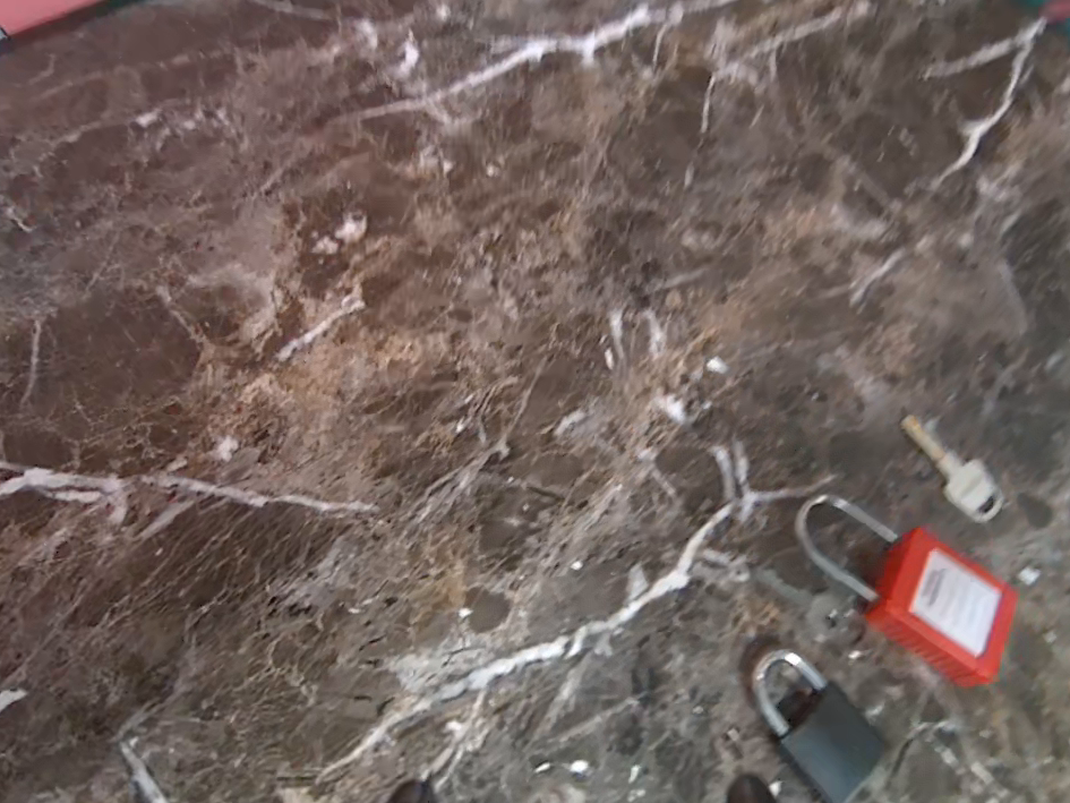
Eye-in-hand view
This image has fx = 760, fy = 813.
> If a hook dragged the red padlock at <938, 606> horizontally until it reached the nearer side edge of the picture, would it move right or left?
right
> Within the frame, could more equal-width items be lined up side by side to the left of the black padlock at <832, 748> than to its right?
yes
> If this image were a map with north pointing down, which of the black padlock at <832, 748> or the red padlock at <938, 606> would lie further north?
the black padlock
> To push the black padlock at <832, 748> off the farther of the photo's left and right edges, which side of it do I poke, left or right?
right
